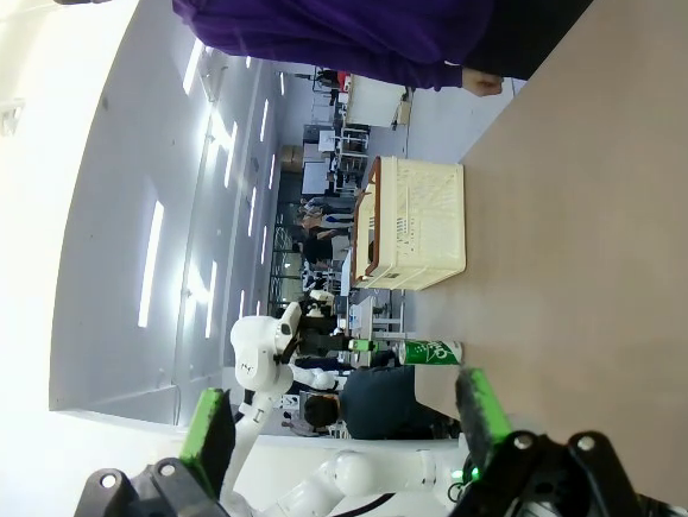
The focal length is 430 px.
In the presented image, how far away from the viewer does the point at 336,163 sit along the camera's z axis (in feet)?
16.686

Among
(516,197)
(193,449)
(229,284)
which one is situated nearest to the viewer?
(193,449)

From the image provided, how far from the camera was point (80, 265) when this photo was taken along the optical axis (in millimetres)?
2074

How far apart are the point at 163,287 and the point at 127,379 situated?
931 millimetres

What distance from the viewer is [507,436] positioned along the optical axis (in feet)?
0.356

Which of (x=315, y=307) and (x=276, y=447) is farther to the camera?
(x=276, y=447)

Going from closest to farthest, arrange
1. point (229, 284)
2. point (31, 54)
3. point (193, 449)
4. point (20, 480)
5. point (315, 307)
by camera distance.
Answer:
point (193, 449) → point (315, 307) → point (20, 480) → point (31, 54) → point (229, 284)

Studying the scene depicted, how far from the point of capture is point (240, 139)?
15.558ft

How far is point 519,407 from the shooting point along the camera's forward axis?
0.618 m

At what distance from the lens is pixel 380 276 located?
1.017 meters

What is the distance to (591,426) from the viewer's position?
1.420 ft

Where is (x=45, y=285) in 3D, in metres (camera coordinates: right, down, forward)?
(-1.542, 0.133, 1.819)

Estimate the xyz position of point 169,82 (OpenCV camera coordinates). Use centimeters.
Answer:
(-141.8, -143.1, 305.5)

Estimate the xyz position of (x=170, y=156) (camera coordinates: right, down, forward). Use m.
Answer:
(-1.452, -0.859, 3.296)

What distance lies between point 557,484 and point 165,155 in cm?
357.7

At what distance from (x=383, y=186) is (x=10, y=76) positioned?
8.752 feet

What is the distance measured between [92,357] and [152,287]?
40.41 inches

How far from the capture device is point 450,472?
949 millimetres

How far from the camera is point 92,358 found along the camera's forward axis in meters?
2.204

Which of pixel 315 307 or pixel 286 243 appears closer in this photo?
pixel 315 307

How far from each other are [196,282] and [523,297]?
387.0cm

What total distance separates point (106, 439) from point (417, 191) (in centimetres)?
183.7

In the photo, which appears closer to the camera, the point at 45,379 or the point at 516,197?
the point at 516,197
